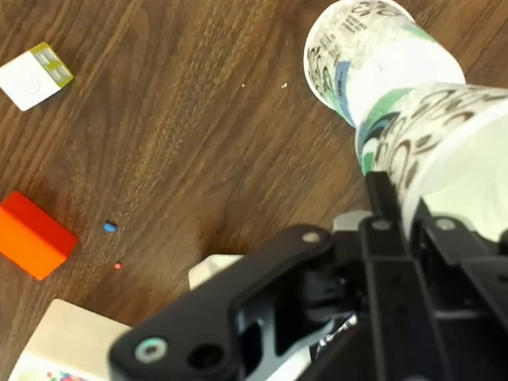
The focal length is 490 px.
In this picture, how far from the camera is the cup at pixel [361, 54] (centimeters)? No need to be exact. about 27 centimeters
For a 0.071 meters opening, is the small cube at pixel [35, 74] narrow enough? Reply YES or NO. YES
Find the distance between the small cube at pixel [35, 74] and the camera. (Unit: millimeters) about 311 millimeters
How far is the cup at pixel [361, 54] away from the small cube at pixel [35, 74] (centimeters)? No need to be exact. about 21 centimeters
